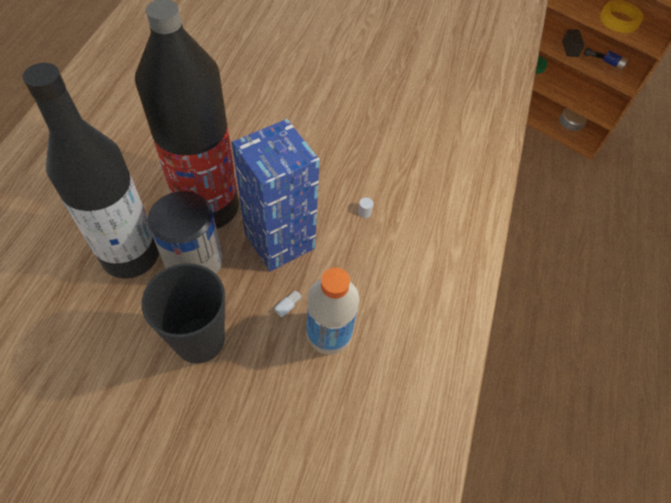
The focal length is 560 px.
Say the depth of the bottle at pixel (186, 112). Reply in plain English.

Approximately 22.8 inches.

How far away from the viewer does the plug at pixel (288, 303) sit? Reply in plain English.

27.7 inches or so.

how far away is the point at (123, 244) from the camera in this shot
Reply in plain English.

I'd say 25.9 inches.

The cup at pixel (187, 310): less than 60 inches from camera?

yes

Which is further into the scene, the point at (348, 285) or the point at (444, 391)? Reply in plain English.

The point at (444, 391) is more distant.

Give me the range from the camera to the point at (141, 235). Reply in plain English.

Maybe 26.6 inches.

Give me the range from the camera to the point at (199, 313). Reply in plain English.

That's 27.0 inches.

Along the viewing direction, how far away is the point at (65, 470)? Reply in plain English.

23.6 inches, roughly.

